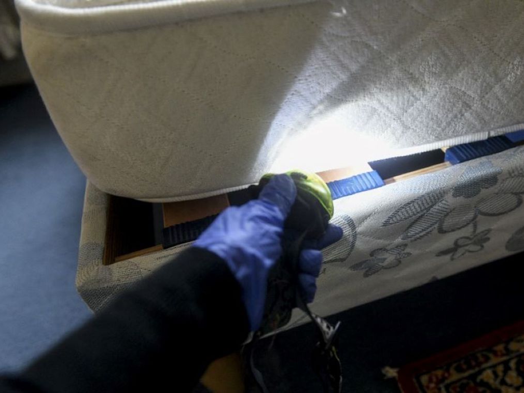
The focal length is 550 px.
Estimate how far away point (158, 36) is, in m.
0.513
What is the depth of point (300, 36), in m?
0.549
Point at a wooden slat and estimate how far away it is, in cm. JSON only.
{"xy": [193, 209], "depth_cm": 67.0}
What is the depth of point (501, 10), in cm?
59.8
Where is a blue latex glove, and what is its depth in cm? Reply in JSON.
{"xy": [262, 244], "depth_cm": 47.4}
